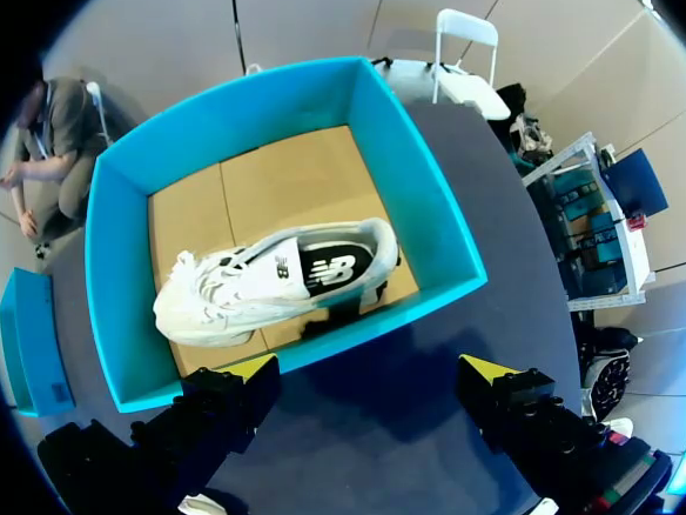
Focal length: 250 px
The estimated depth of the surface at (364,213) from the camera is 13.1in.
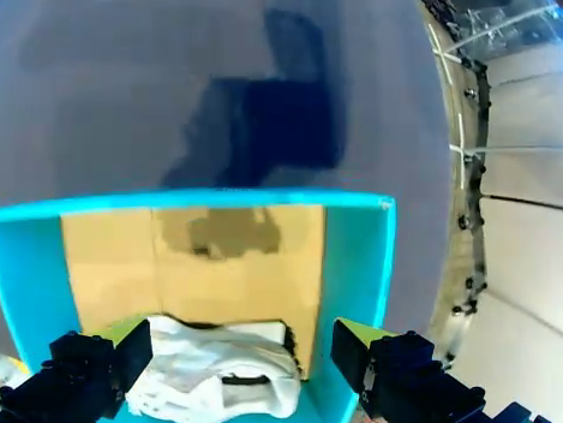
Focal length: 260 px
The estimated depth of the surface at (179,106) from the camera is 10.7in.
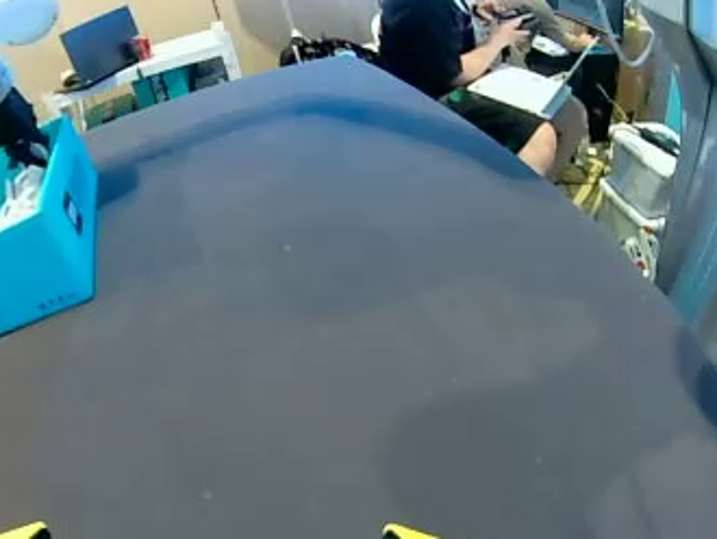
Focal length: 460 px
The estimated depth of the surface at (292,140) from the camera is 29.6in.
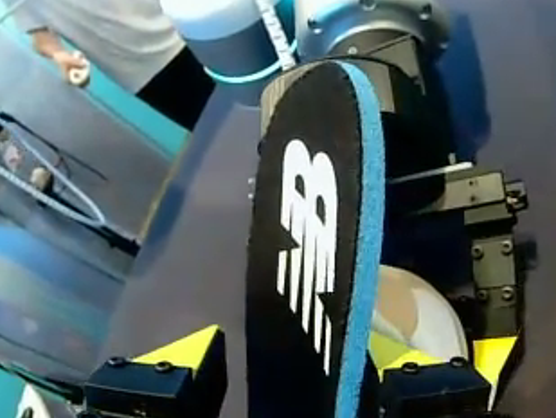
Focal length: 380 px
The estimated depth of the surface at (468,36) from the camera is 11.7in.
